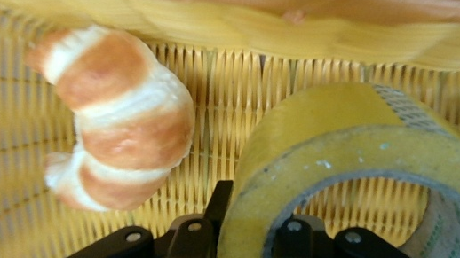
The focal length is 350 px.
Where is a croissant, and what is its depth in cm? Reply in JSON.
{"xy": [120, 121], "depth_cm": 15.2}
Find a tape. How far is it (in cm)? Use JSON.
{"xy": [377, 160], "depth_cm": 10.1}
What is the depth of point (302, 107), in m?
0.131
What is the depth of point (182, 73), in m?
0.194
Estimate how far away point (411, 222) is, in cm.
21.6
